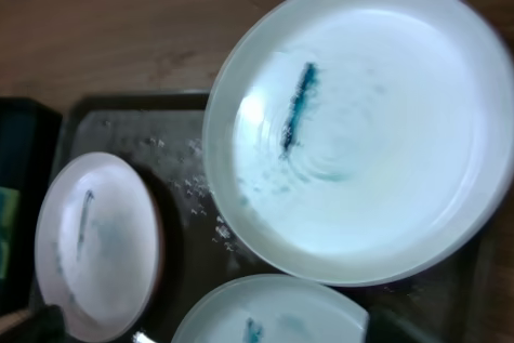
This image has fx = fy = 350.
is it lined up with the tray at (143,128) within 1.5 inches or not
[1] No
[2] Yes

1

What's the fingertip-to-target distance if the target is the plate at (364,119)?
[1] 14.2 inches
[2] 7.0 inches

2

Determine the axial distance between the fingertips and the tray at (143,128).
[1] 10.7 inches
[2] 23.0 inches
[3] 49.6 inches

1

